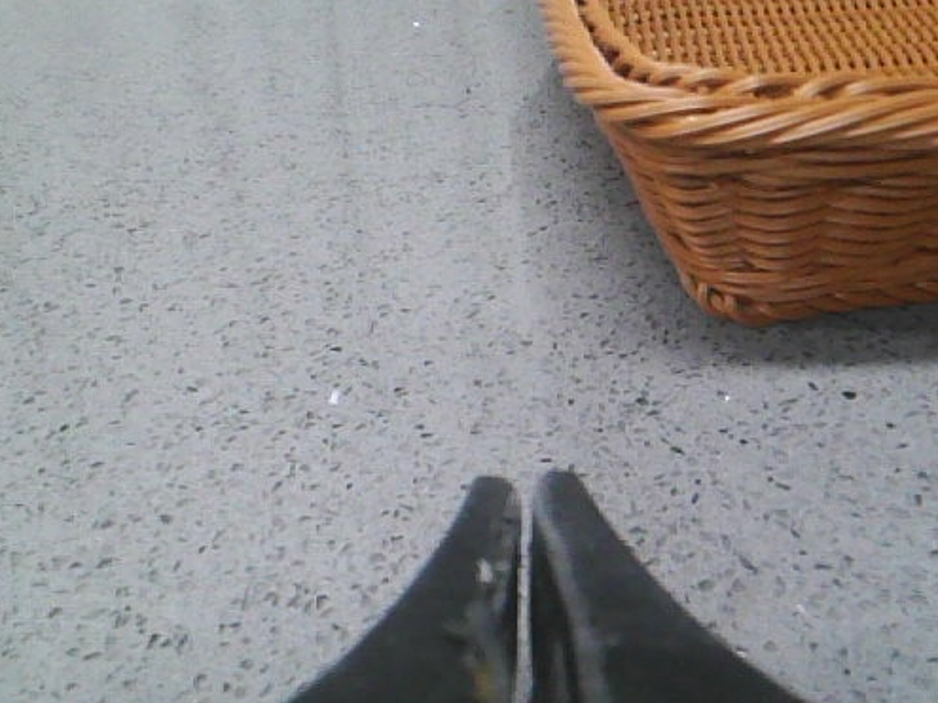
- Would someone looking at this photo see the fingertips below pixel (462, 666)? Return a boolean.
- False
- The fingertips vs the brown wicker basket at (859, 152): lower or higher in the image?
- Lower
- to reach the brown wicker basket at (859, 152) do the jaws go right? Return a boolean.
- True
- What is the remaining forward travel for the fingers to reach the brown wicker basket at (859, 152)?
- Around 73 millimeters
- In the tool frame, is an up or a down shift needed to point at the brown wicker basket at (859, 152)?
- Up
